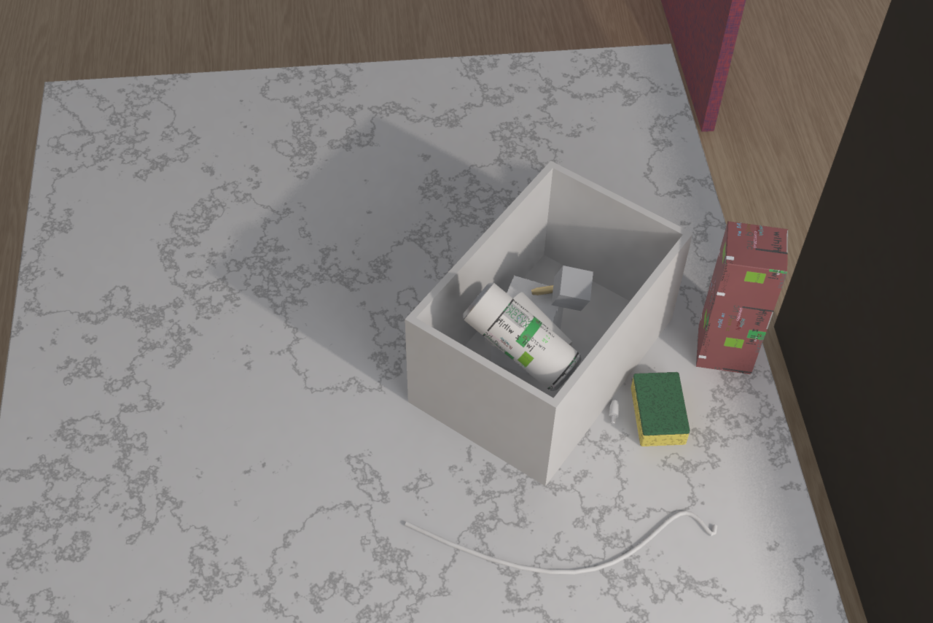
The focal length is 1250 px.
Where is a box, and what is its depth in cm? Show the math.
Pixel: (741, 296)
Endpoints: (709, 288), (774, 306)
Apparent span = √((774 - 709)² + (306 - 288)²) = 67 px
Physical span ≈ 7.7 cm
Depth = focal length × physical span / apparent span = 1250 × 7.7 / 67 = 143.7 cm
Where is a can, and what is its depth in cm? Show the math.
Pixel: (522, 337)
Endpoints: (475, 298), (569, 375)
Apparent span = √((569 - 475)² + (375 - 298)²) = 122 px
Physical span ≈ 13.3 cm
Depth = focal length × physical span / apparent span = 1250 × 13.3 / 122 = 136.3 cm
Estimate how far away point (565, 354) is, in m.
1.370
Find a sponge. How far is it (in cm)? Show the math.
Pixel: (660, 409)
Endpoints: (654, 372), (666, 445)
Apparent span = √((666 - 654)² + (445 - 372)²) = 74 px
Physical span ≈ 9.2 cm
Depth = focal length × physical span / apparent span = 1250 × 9.2 / 74 = 155.4 cm
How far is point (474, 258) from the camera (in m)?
1.457
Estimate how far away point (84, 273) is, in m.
1.639
